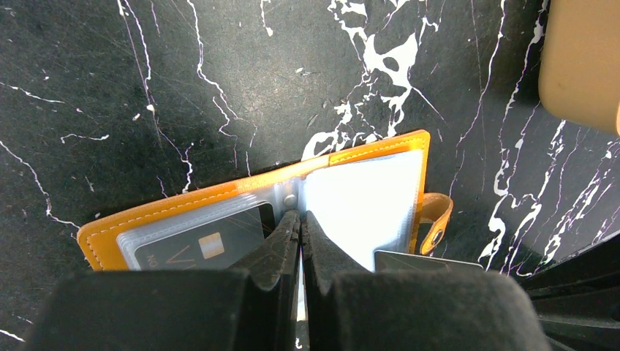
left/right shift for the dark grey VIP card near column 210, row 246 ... 4 cm left
